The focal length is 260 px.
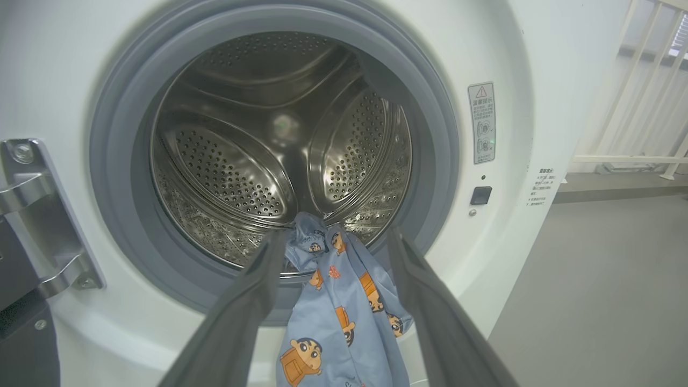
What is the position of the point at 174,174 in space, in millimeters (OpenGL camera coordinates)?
(-358, 69, -556)

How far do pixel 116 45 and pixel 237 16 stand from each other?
0.083 metres

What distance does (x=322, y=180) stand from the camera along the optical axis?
638mm

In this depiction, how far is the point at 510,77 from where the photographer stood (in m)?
0.239

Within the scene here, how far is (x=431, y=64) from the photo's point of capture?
225 mm

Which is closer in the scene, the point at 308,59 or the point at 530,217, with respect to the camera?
the point at 530,217

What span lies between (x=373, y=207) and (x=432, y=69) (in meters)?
0.416

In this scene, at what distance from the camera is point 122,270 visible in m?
0.243

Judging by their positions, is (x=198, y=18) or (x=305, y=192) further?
(x=305, y=192)

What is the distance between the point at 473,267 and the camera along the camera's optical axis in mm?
342

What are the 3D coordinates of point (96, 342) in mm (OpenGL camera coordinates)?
(-246, -135, -251)

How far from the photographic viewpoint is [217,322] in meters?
0.067

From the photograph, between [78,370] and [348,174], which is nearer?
[78,370]

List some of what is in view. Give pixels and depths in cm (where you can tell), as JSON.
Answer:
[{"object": "metal door hinge", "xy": [37, 215]}, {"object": "clothes", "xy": [333, 317], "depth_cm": 30.3}]

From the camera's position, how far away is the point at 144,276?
251 mm

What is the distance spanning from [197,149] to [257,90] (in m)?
0.181

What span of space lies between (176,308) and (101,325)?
72 mm

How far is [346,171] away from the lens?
64.4 cm
